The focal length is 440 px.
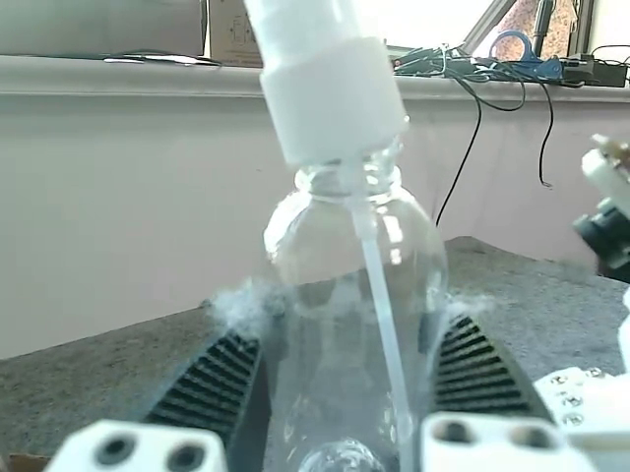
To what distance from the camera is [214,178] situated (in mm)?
481

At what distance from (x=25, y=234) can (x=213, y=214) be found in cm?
17.6

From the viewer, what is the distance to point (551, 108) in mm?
806

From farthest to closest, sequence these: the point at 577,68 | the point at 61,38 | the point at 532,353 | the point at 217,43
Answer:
the point at 577,68, the point at 217,43, the point at 532,353, the point at 61,38

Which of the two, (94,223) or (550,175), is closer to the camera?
(94,223)

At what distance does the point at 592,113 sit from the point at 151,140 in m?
0.85

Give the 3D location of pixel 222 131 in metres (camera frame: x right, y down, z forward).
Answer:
(-0.098, -0.110, 0.470)

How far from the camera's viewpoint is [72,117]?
0.38 m

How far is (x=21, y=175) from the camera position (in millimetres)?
377

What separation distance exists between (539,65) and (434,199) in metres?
0.29

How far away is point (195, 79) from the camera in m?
0.42

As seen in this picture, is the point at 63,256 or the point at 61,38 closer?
the point at 61,38

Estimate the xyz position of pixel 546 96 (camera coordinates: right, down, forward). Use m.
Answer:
(0.407, -0.243, 0.785)

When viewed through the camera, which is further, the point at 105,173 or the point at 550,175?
the point at 550,175

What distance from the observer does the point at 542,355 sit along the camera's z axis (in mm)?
399

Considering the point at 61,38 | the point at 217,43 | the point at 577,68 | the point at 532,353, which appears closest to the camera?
the point at 61,38

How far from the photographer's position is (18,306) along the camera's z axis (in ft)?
1.34

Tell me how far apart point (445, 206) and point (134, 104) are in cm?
49.3

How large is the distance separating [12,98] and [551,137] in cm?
83.4

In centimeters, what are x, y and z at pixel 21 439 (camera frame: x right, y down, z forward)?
(-20.6, 14.3, 31.0)

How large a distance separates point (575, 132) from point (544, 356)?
0.64 meters

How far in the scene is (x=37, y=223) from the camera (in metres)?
0.40

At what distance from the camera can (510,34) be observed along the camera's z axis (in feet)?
2.63
